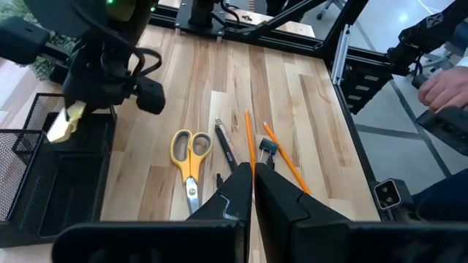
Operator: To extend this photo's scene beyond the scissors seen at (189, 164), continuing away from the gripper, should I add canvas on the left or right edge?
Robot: Left.
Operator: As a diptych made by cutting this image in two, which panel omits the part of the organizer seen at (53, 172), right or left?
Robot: Right.
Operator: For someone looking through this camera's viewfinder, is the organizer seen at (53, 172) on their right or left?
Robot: Left.
